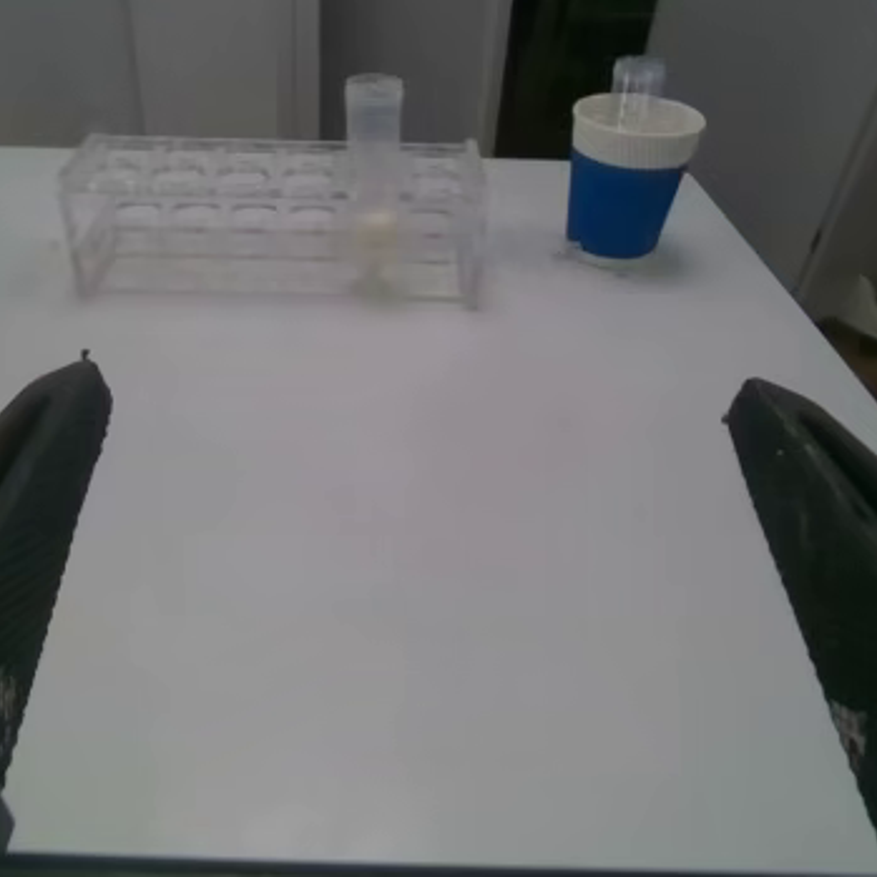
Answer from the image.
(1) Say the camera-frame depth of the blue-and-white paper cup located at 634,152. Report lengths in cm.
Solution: The distance between the lens and the blue-and-white paper cup located at 634,152 is 47.5 centimetres.
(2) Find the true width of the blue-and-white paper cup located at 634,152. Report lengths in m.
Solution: Edge to edge, the blue-and-white paper cup located at 634,152 spans 0.064 metres.
